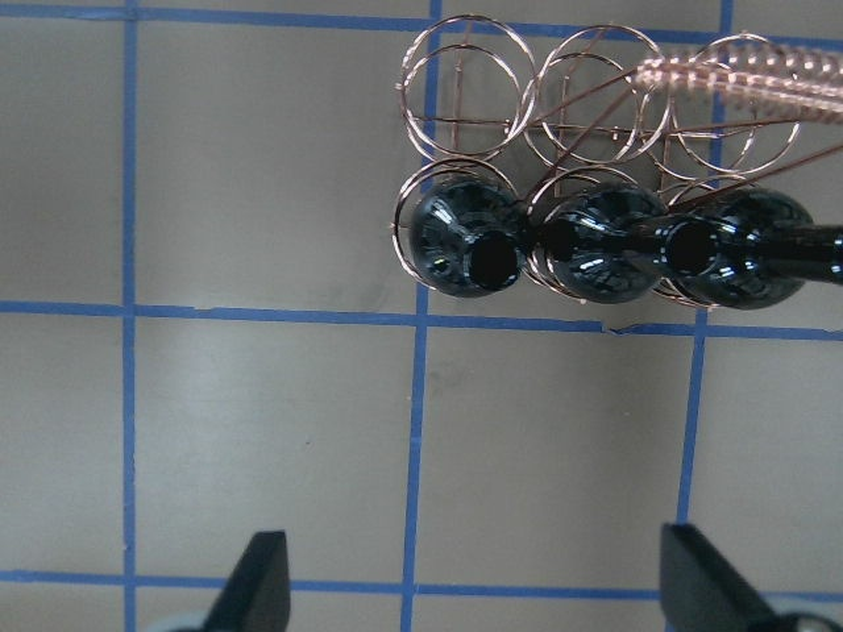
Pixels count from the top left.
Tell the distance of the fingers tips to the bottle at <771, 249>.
around 26.1cm

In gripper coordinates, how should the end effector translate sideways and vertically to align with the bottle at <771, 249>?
right by 17.5cm, up by 7.4cm

